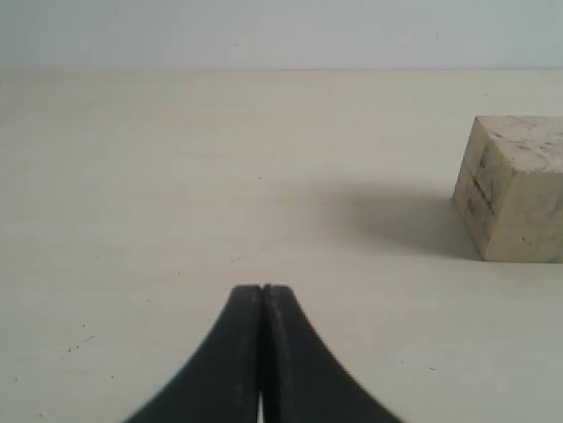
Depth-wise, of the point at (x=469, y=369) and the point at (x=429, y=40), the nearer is the point at (x=469, y=369).
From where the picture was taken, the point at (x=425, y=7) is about 61.8 cm away.
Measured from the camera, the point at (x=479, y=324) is 33.1 cm away.
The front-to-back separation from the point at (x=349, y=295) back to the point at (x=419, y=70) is 31.7 cm.
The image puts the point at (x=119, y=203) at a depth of 43.1 cm.
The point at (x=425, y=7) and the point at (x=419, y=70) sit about 7.9 cm from each other.
